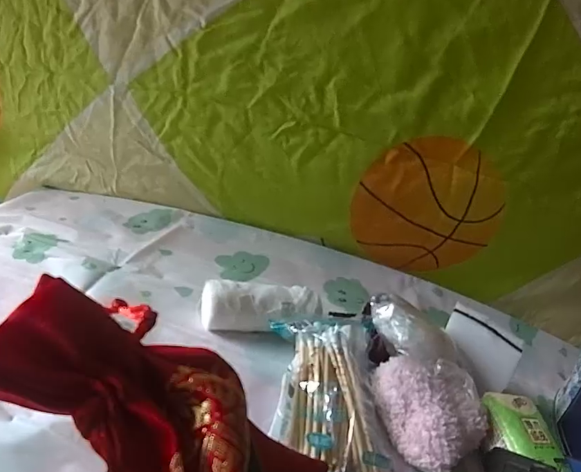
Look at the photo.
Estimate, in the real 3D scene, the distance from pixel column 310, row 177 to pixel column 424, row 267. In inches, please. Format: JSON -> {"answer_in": 5.9}
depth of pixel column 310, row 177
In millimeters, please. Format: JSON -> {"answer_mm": 400}
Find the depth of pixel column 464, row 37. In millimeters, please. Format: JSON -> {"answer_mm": 323}
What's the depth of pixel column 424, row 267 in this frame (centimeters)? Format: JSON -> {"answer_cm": 43.2}
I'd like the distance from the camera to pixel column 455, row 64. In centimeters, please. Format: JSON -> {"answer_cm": 33.4}
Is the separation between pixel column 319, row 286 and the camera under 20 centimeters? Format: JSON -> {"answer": false}
